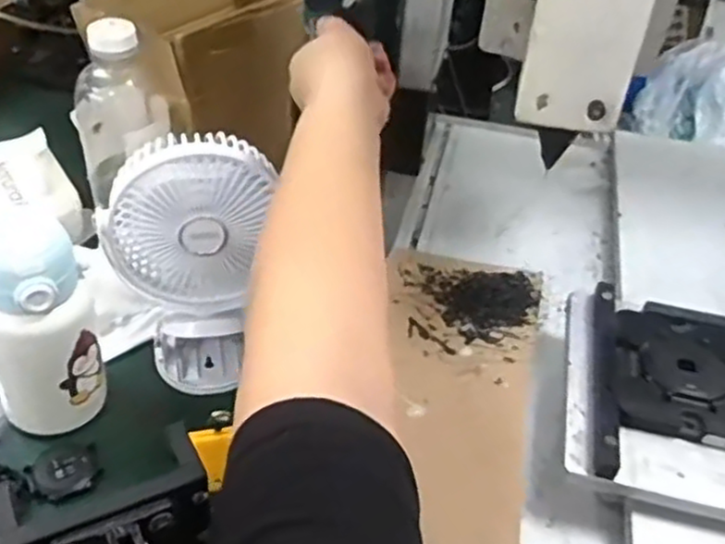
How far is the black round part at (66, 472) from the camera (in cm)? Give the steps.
Endpoints: (27, 479), (96, 455)
Real span ≈ 5.7 cm
Apparent span = √((96 - 27)² + (479 - 455)²) = 73 px
Focal length ≈ 740 px
Distance = focal length · real span / apparent span = 740 · 5.7 / 73 = 57.8 cm
